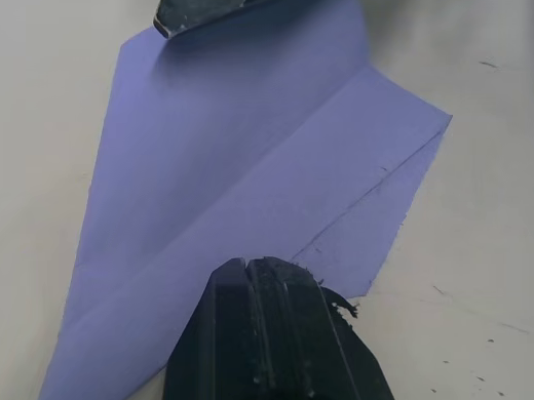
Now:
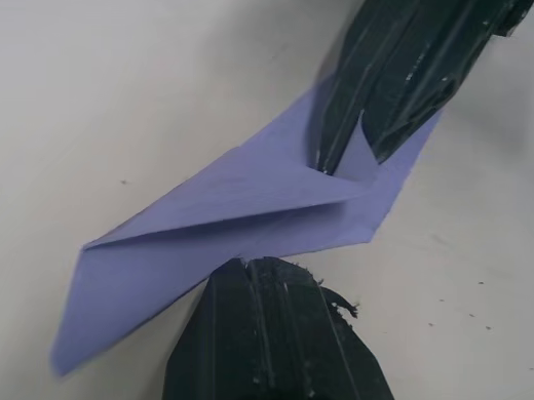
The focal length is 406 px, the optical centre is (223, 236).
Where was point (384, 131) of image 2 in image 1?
moved
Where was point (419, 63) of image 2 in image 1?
moved
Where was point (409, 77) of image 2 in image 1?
moved
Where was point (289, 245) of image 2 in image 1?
hidden
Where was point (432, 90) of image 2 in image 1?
moved
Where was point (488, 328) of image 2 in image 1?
out of view
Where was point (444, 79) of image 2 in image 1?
moved
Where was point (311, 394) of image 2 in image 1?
on the gripper
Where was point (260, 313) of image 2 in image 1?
on the gripper
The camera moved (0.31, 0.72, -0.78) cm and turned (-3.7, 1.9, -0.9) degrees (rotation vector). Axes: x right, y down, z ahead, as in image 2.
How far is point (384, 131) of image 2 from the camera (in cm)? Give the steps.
Match in image 1: it moved, so can't triangulate
Depth: about 9.8 cm
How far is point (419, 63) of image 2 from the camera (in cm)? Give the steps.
Match in image 1: it moved, so can't triangulate
Depth: about 9.2 cm
